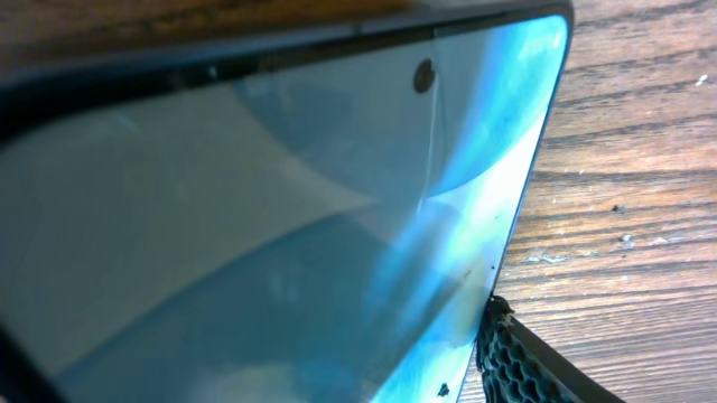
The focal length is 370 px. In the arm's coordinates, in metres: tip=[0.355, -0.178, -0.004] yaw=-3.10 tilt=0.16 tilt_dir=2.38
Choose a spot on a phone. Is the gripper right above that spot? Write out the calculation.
Phone: pixel (264, 183)
Going straight down, the gripper lands at: (355, 331)
Error right in the image ≈ -0.017 m
Error up in the image ≈ 0.048 m
Image right, in the arm's axes = (cos(yaw), sin(yaw)) = (cos(-3.10), sin(-3.10)) = (-0.999, -0.042)
Image up, in the arm's axes = (-sin(yaw), cos(yaw)) = (0.042, -0.999)
Move = error right * image right + error up * image up = -0.017 * (-0.999, -0.042) + 0.048 * (0.042, -0.999) = (0.019, -0.047) m
Goal = tip + move = (0.355, -0.178) + (0.019, -0.047) = (0.374, -0.225) m
Length of the move = sqrt(0.019^2 + (-0.047)^2) = 0.051 m
Lined up (within 0.02 m)? 0.051 >= 0.02, so no
